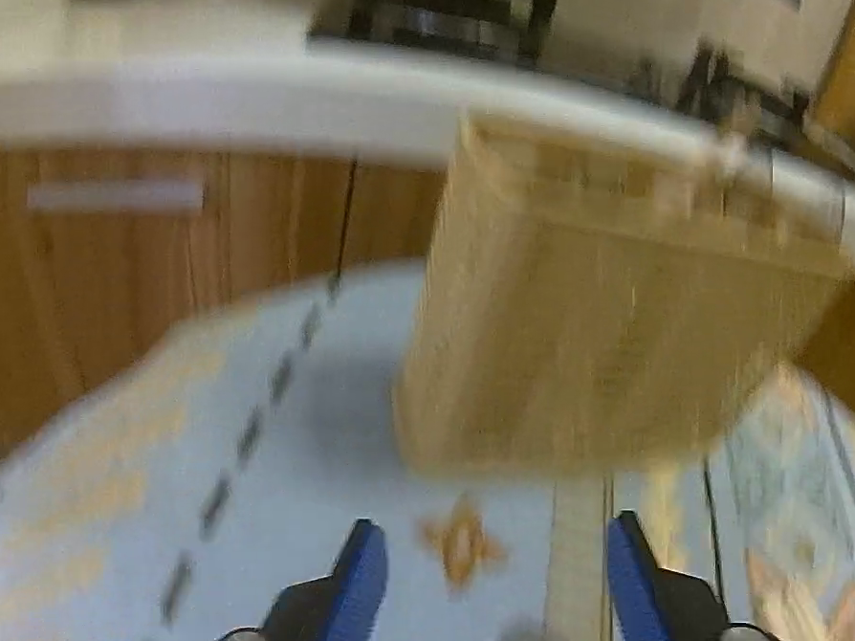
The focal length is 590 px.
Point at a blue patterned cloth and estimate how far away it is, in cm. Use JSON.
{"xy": [167, 519], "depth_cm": 20.8}
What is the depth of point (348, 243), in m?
0.416
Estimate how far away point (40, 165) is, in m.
0.297
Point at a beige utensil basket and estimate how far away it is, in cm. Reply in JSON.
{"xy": [617, 319], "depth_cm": 21.4}
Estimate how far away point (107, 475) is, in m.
0.211
